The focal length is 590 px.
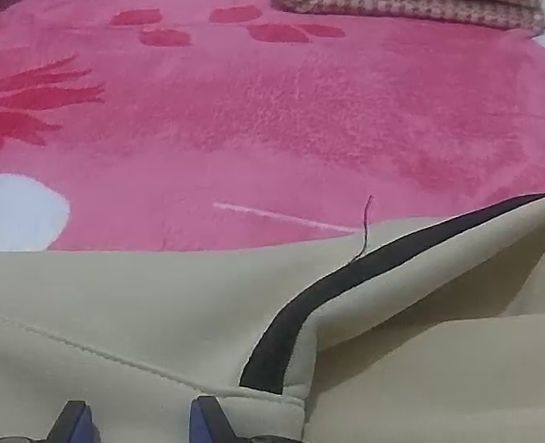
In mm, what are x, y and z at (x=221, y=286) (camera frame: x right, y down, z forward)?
(-14, 18, 162)

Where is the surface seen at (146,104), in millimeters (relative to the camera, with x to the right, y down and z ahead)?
(-72, -69, 339)

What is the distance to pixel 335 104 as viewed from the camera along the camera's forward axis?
328 millimetres

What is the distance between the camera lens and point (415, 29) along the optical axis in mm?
443

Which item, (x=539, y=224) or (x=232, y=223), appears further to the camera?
(x=232, y=223)

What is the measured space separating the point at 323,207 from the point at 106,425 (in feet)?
0.459

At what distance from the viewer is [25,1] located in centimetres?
57.3

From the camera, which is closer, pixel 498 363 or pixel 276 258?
pixel 498 363

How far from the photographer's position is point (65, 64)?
405 millimetres

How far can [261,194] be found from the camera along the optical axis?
9.92 inches

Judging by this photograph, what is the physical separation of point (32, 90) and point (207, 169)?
0.564 ft

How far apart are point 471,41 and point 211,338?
0.359 m

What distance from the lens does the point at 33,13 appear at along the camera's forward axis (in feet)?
1.742

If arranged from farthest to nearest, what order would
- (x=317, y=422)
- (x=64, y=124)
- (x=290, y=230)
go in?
1. (x=64, y=124)
2. (x=290, y=230)
3. (x=317, y=422)

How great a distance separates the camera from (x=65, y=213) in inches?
9.68

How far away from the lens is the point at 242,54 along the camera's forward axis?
1.327 ft

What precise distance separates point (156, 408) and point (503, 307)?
10.7 centimetres

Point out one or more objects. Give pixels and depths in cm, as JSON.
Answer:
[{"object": "bed", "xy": [309, 112], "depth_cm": 32.1}]
